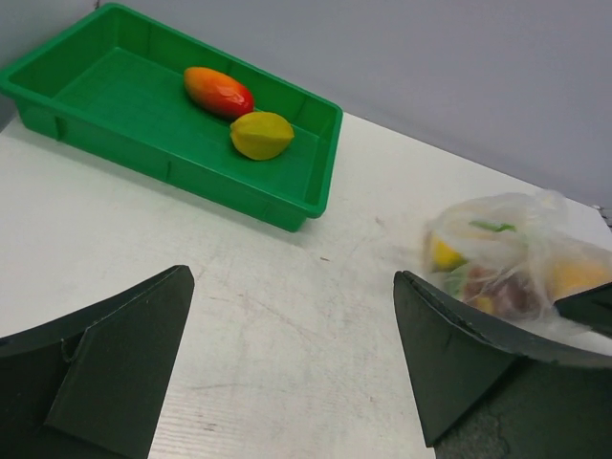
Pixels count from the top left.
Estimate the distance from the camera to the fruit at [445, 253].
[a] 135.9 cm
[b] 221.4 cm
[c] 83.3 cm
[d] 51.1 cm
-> [d]
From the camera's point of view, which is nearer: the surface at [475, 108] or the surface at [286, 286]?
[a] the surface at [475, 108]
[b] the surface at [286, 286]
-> [b]
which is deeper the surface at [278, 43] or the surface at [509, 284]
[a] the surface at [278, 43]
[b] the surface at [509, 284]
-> [a]
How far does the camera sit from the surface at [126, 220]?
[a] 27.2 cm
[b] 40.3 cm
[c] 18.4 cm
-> [b]
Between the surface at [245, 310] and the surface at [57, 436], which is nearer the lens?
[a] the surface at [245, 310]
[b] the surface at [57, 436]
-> [b]
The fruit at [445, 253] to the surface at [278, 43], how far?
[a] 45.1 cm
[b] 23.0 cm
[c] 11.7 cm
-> [a]
